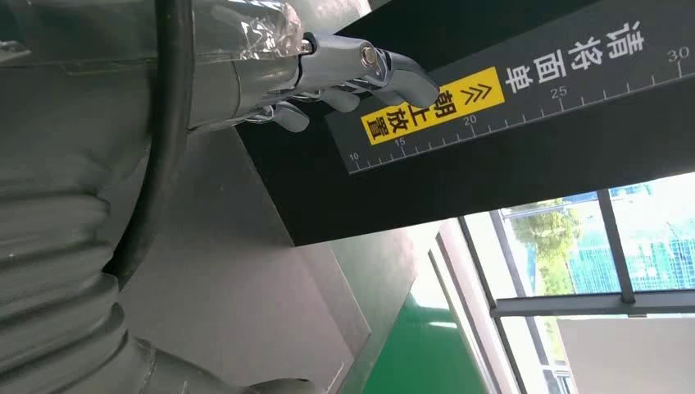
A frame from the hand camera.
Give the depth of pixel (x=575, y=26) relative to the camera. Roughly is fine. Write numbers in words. one hundred seventy-three millimetres
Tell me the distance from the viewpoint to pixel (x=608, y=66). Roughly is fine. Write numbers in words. one hundred seventy-four millimetres
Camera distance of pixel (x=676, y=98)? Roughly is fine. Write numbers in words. one hundred sixty-seven millimetres
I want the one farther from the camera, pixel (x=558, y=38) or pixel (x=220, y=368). pixel (x=220, y=368)
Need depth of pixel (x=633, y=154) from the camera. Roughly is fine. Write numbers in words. one hundred eighty-four millimetres
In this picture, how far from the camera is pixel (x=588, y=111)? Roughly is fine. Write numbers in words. one hundred eighty-five millimetres
